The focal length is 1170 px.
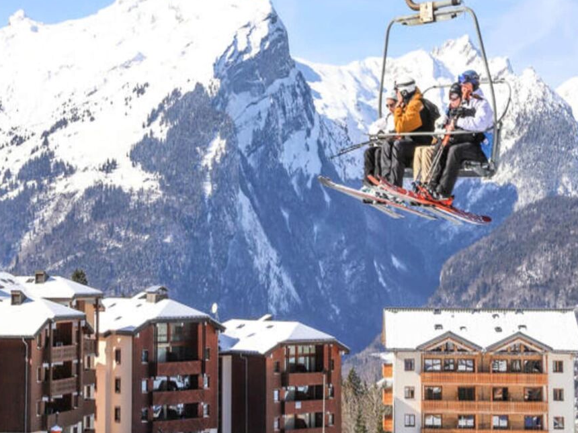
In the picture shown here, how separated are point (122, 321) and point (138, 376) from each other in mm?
4113

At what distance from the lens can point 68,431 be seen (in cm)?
6542

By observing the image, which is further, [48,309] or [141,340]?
[141,340]

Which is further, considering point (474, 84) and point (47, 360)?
point (47, 360)

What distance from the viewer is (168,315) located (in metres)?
75.6

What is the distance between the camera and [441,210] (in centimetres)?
1829

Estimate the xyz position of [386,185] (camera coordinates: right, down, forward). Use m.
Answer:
(1.55, -0.49, 18.64)

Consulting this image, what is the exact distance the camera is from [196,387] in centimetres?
7598

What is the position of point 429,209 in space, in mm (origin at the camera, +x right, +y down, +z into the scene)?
(2217, -117, 18524)

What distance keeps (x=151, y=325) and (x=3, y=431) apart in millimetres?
16726

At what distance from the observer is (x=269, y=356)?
79.2 meters

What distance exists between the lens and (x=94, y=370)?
7173cm

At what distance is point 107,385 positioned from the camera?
75175 millimetres

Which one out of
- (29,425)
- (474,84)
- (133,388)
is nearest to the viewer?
(474,84)

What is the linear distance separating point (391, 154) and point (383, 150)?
175 millimetres

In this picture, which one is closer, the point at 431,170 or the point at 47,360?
the point at 431,170

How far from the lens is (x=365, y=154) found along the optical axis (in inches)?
774

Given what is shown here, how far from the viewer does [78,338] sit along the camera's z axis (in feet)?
217

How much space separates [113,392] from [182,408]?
465cm

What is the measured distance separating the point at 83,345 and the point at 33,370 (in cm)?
725

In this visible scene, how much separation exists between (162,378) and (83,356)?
931cm

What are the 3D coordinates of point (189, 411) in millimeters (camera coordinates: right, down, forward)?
(-6433, 12692, 75860)

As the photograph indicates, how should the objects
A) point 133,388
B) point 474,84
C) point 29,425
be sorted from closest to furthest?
point 474,84, point 29,425, point 133,388
